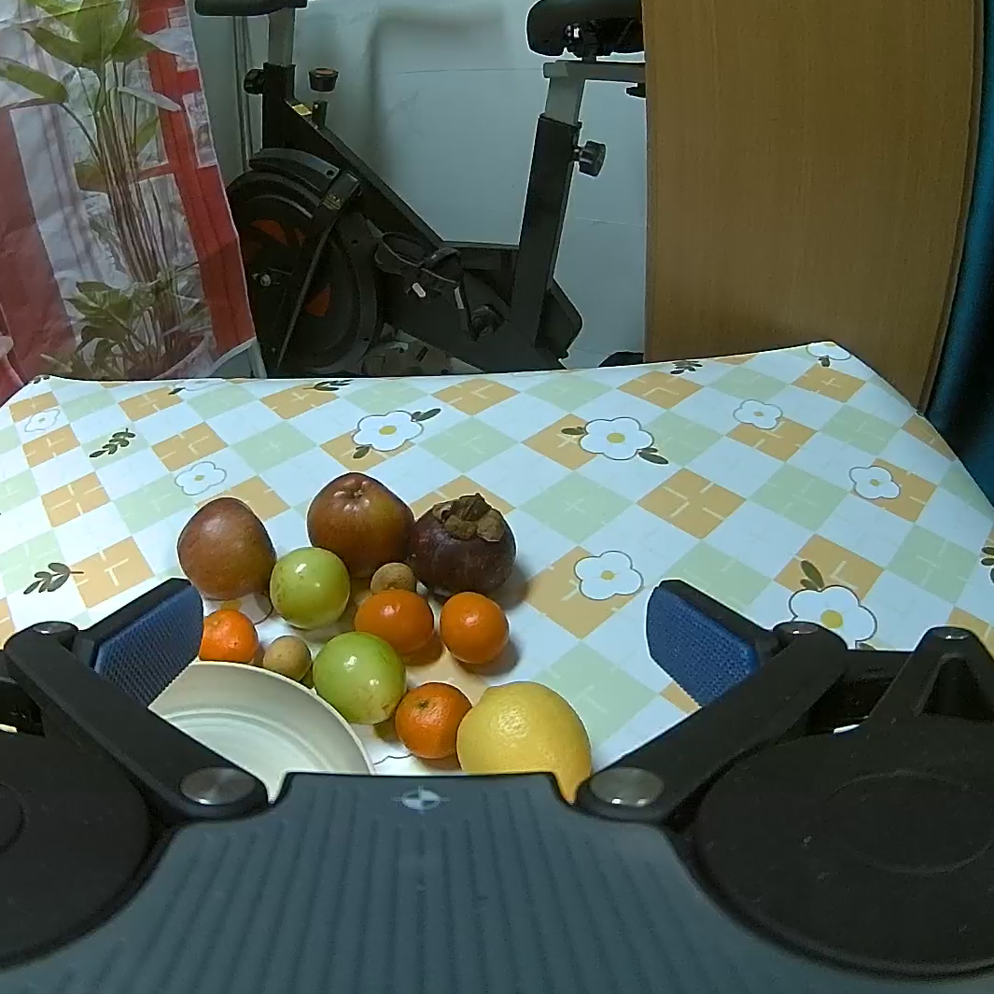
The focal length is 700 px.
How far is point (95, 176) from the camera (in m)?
0.98
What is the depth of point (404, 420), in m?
0.56
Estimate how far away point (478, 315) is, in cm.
117.8
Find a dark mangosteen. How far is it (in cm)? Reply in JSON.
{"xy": [461, 544], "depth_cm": 36.7}
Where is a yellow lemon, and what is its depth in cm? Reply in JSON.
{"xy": [525, 731], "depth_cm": 26.5}
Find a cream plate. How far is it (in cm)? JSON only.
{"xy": [263, 726], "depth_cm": 32.3}
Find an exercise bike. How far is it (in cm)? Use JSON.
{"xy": [389, 248], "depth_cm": 119.3}
